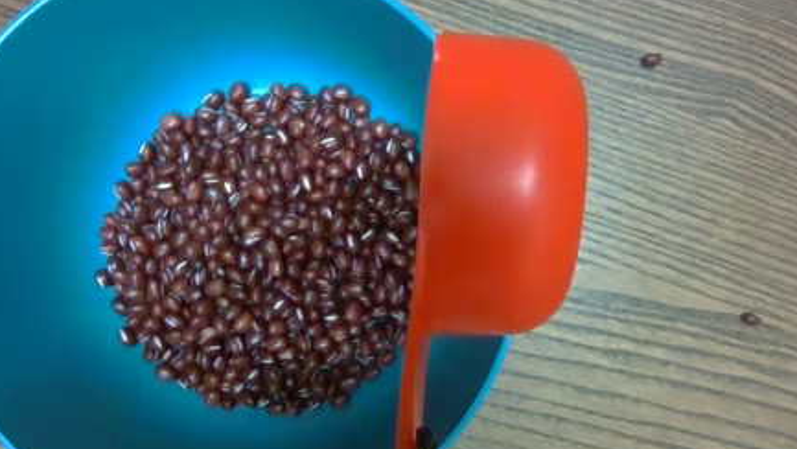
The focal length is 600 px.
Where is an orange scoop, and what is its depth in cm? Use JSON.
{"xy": [501, 192], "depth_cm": 10.2}
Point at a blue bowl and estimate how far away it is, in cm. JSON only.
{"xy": [142, 35], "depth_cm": 18.5}
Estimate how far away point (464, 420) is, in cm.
16.8
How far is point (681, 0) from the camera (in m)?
0.266
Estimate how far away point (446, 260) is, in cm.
10.5
